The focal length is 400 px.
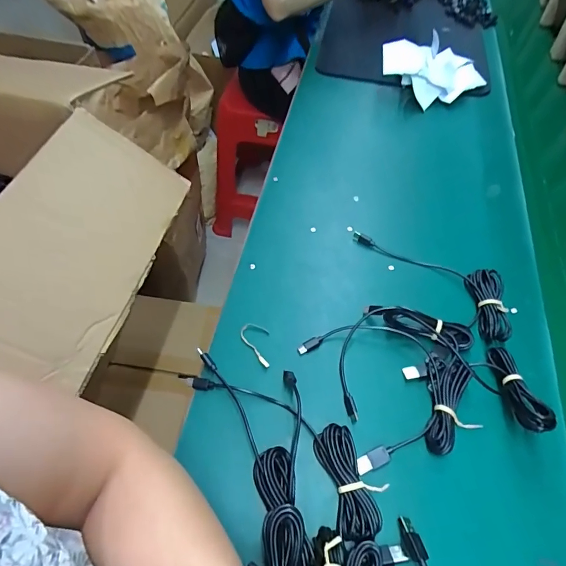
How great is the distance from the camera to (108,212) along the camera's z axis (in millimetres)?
528

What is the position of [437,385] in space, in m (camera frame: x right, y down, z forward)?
(0.149, 0.098, 0.383)

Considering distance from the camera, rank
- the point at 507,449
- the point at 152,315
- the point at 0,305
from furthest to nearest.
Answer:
the point at 152,315 → the point at 0,305 → the point at 507,449

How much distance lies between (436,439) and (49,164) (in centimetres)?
52.8

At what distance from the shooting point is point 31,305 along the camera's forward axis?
0.452 m

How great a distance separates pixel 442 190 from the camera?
0.534m

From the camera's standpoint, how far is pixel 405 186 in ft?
1.759

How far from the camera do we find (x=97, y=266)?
50.8cm

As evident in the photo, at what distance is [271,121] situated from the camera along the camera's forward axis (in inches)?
44.30

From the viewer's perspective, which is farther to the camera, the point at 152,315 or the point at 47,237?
the point at 152,315

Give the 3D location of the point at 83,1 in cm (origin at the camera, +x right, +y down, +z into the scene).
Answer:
(-57.2, -80.7, 114.0)

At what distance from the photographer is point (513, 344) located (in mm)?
416

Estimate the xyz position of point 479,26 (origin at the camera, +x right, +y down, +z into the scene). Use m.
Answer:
(0.405, -0.528, 0.819)

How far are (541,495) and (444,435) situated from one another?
0.091 metres

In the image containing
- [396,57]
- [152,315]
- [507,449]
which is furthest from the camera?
[152,315]

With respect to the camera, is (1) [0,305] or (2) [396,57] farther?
(2) [396,57]

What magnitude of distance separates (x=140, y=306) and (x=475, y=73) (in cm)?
82.9

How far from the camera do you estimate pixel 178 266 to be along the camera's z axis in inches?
42.92

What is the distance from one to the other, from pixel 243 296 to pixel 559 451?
335mm

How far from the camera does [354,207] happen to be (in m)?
0.520

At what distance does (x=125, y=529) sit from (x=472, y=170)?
574 millimetres

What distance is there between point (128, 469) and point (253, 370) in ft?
0.466

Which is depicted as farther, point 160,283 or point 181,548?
point 160,283
